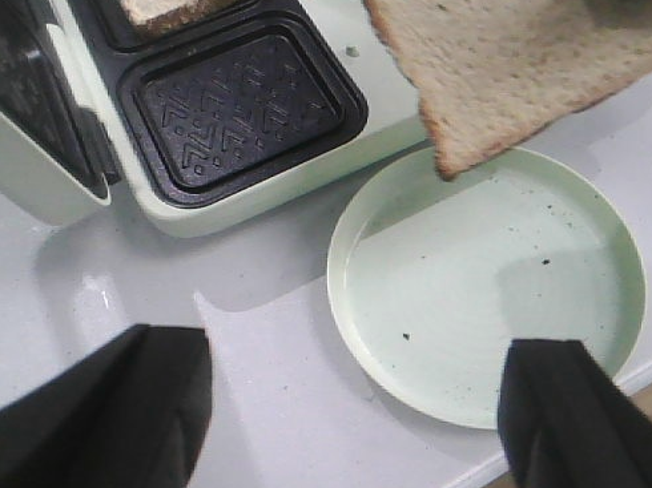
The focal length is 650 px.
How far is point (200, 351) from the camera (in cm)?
10.6
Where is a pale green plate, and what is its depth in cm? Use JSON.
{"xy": [447, 270], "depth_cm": 40.4}
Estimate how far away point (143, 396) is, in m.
0.093
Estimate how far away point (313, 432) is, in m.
0.362
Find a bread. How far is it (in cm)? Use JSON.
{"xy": [507, 44], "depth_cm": 25.8}
